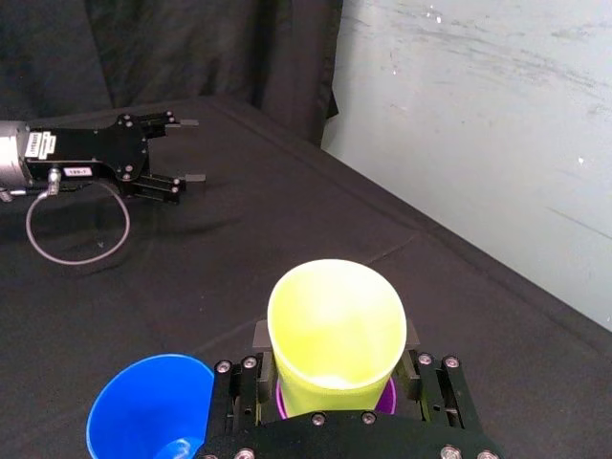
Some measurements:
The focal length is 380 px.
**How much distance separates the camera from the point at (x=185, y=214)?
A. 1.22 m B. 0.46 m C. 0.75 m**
B. 0.46 m

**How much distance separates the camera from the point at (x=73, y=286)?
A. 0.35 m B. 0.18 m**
A. 0.35 m

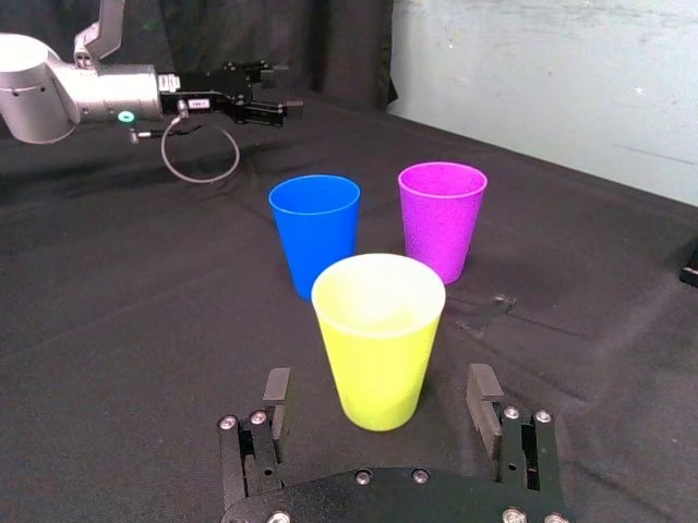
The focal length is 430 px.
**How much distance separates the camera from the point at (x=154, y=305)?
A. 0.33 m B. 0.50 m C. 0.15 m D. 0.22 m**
A. 0.33 m

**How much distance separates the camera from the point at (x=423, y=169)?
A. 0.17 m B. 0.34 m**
B. 0.34 m

